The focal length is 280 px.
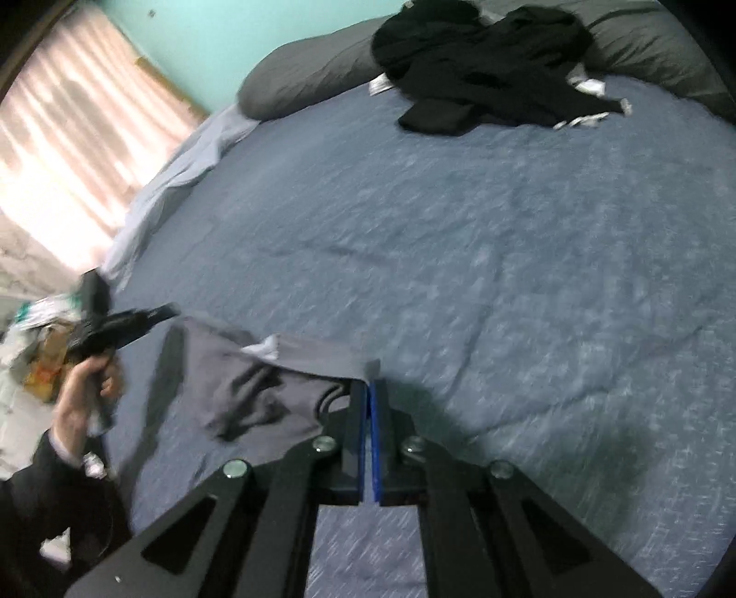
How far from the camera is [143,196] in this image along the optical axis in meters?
0.87

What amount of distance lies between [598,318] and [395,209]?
224 mm

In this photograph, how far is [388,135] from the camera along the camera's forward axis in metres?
0.39

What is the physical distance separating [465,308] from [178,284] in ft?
1.73

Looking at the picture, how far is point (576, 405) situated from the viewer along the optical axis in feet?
0.44

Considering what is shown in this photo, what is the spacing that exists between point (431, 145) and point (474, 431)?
0.35 metres

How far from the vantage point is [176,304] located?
43.4 centimetres

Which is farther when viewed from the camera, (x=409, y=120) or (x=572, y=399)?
(x=409, y=120)

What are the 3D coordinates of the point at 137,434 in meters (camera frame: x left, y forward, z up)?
(0.401, 0.339, -0.206)

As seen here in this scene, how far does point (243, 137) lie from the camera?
93.2 centimetres

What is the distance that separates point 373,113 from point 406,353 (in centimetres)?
50.5

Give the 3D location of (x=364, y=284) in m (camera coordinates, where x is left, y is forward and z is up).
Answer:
(0.003, 0.255, 0.028)

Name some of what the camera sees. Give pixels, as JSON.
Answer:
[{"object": "pink curtain", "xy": [69, 138]}]

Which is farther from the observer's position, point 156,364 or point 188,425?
point 156,364

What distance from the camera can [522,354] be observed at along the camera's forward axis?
0.17m

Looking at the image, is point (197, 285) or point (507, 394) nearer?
point (507, 394)

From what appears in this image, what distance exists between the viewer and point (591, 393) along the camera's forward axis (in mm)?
131

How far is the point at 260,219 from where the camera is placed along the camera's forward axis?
425mm
